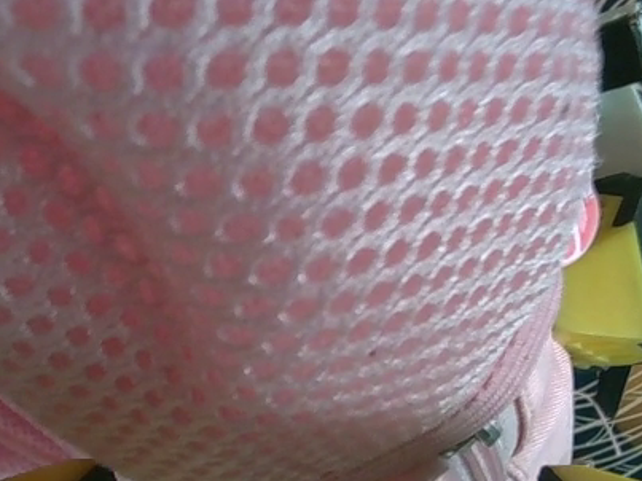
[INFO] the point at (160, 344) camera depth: 7cm
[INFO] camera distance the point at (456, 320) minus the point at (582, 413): -66cm
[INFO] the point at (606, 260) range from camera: 17cm
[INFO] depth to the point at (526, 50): 7cm
